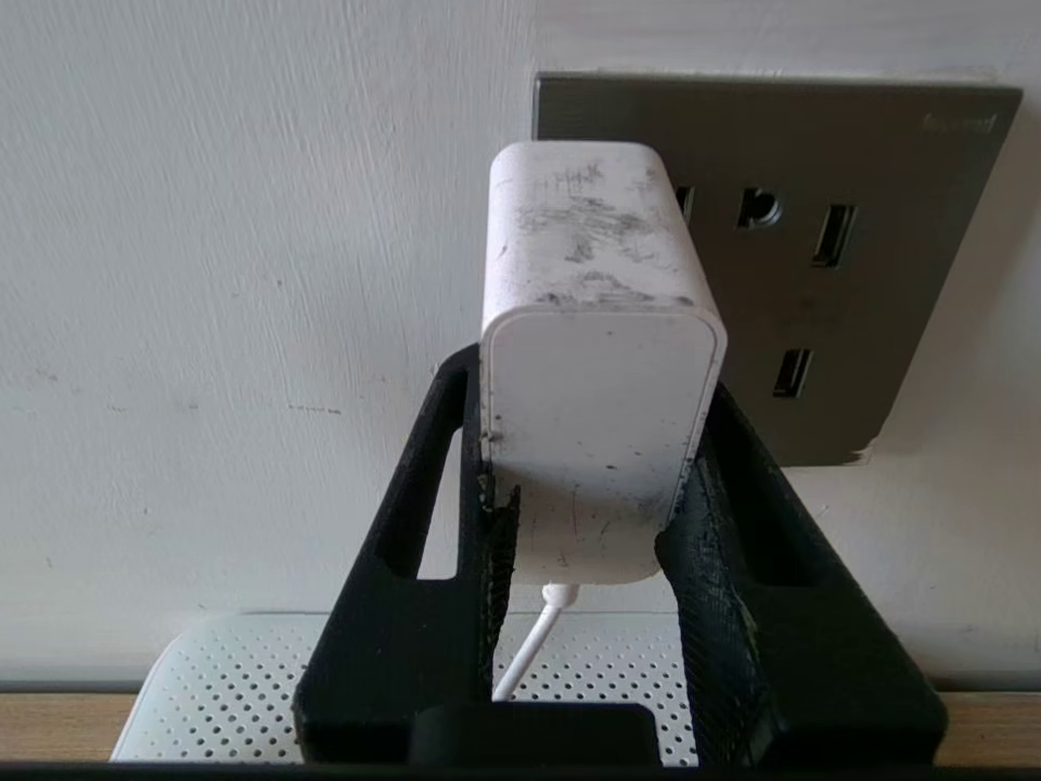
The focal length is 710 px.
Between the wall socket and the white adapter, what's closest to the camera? The white adapter
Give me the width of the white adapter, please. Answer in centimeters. 3 centimetres
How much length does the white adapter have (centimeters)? 7 centimetres
